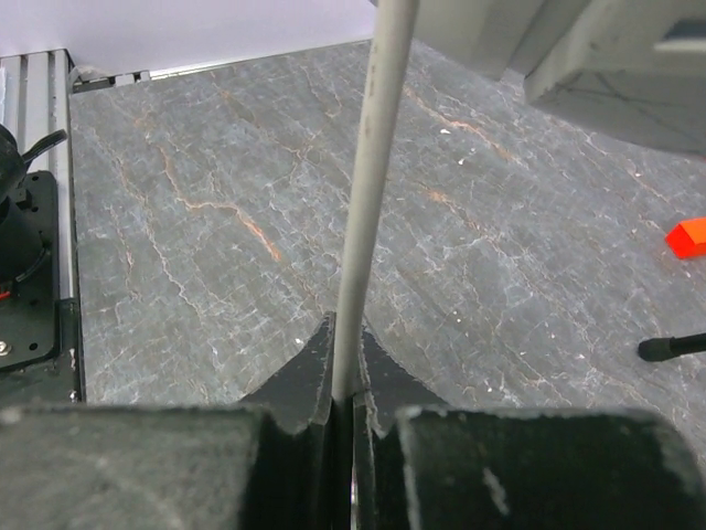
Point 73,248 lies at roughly 42 cm from the camera.
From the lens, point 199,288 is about 40 cm away.
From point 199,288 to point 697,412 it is 40 cm.
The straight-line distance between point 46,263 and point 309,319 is 22 cm.
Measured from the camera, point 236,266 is 41 cm away.
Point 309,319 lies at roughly 39 cm from the camera.
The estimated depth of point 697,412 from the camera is 36 cm.
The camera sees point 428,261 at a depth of 43 cm.
